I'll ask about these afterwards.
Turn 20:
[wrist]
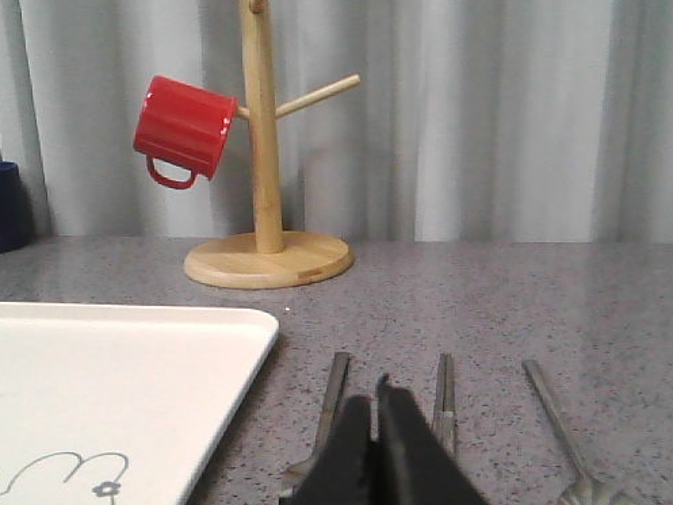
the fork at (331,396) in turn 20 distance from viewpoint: 14.5 inches.
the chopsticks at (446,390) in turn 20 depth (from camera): 14.6 inches.
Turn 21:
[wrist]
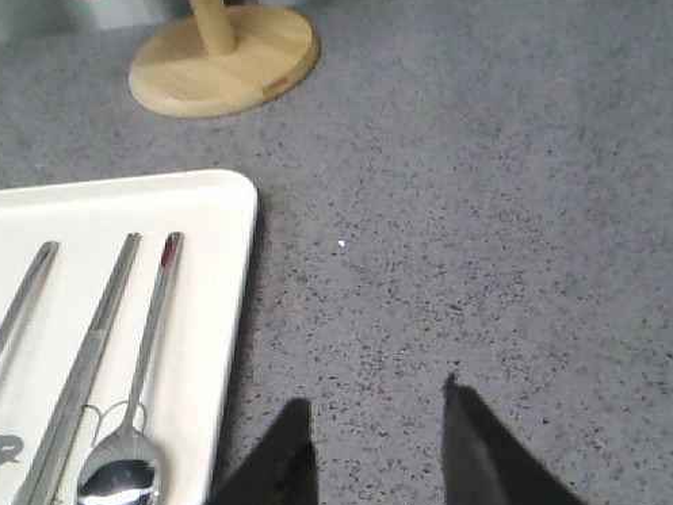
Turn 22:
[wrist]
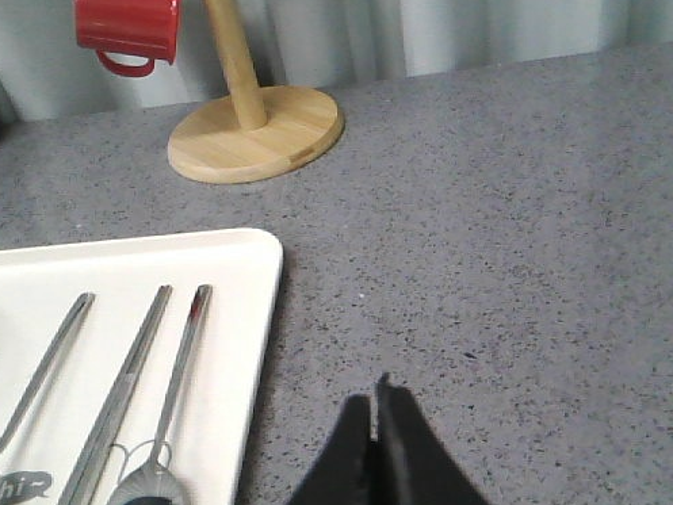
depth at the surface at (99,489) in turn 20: 11.6 inches.
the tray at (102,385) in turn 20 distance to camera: 15.3 inches.
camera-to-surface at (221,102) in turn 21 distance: 19.2 inches.
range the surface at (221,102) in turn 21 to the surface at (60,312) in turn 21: 7.6 inches.
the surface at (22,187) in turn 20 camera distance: 28.0 inches.
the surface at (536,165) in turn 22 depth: 18.7 inches.
